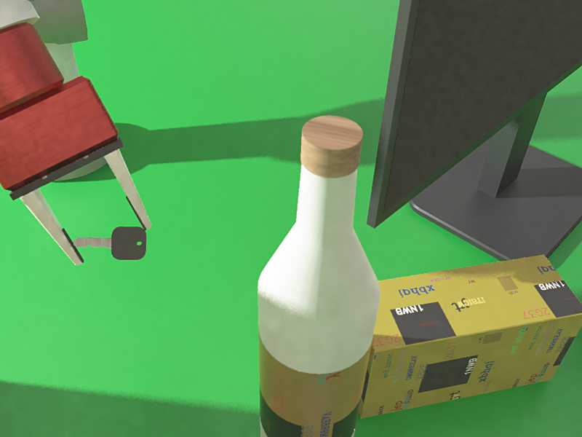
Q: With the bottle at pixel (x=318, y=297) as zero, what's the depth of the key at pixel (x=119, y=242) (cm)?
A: 15.2
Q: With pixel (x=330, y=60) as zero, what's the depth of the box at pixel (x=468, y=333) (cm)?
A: -53.5
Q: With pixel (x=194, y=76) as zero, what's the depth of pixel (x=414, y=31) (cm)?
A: -57.4
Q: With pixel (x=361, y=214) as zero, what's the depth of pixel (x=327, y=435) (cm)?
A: -28.6
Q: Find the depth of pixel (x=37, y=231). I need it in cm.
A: 66.7
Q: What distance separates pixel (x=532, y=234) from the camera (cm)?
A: 66.9
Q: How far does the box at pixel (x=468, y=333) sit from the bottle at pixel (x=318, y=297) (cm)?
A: 17.9
